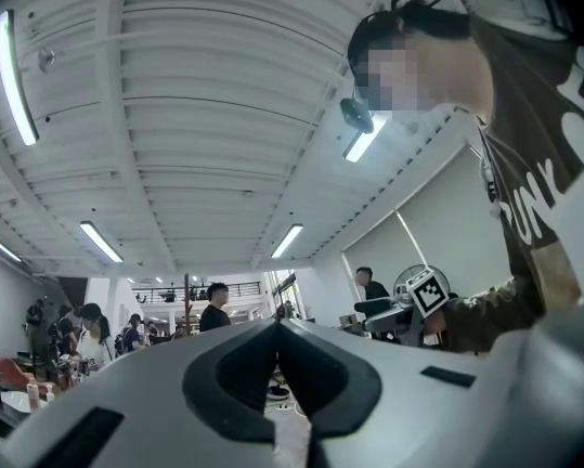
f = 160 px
From the lens, the surface at (364, 322) is about 0.30 meters away.
Measured from the camera, the surface at (163, 163) is 1.36 meters away.
The camera is separated from the surface at (391, 281) by 3.06 meters.
Relative to the camera, the surface at (280, 100) sits at a depth of 1.26 meters.
The depth at the surface at (414, 206) is 2.65 meters.
